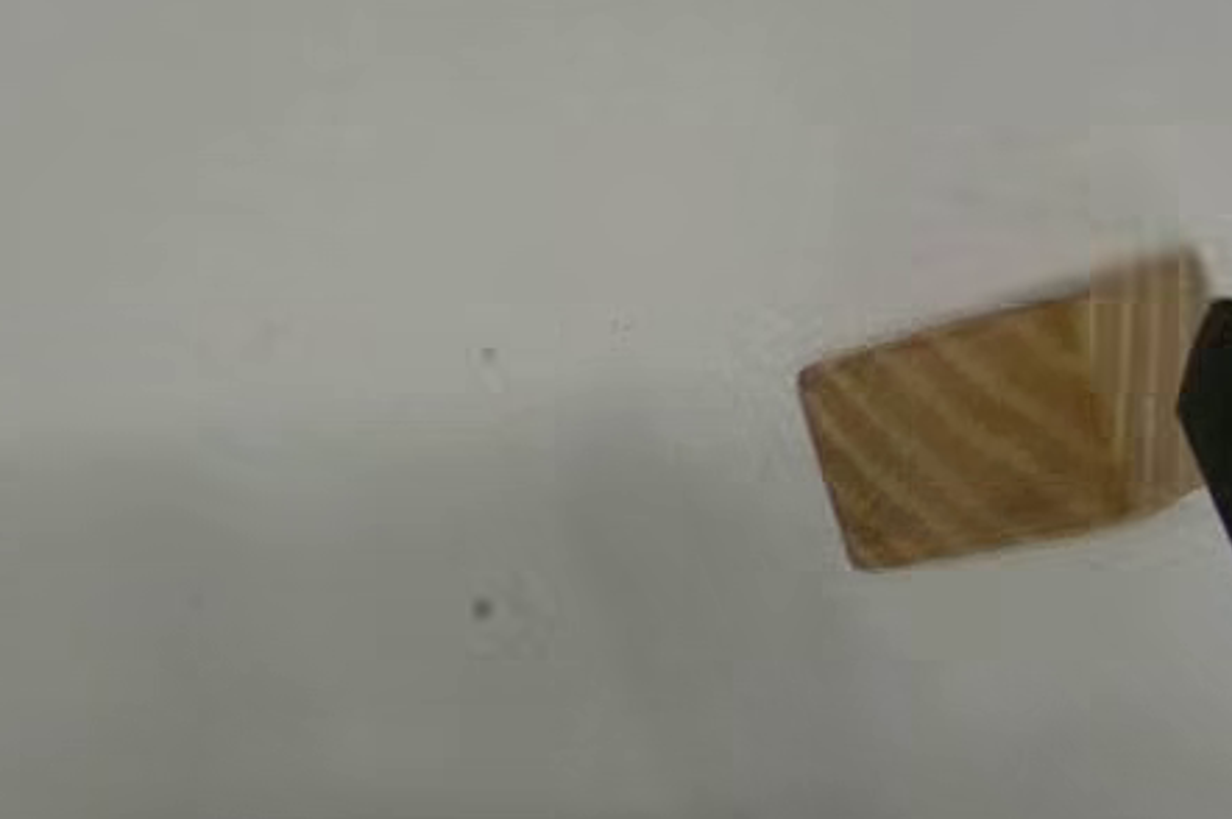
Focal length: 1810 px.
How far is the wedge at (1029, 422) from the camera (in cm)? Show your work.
Actual size ≈ 2.9 cm
Edge pixels: (992, 307), (1068, 540)
Apparent size = √((1068 − 992)² + (540 − 307)²) = 245 px
Depth = focal length × actual size ÷ apparent size = 1810 × 2.9 ÷ 245 = 21.4 cm
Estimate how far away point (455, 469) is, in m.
0.21
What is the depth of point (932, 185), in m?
0.21
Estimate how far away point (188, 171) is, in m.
0.21
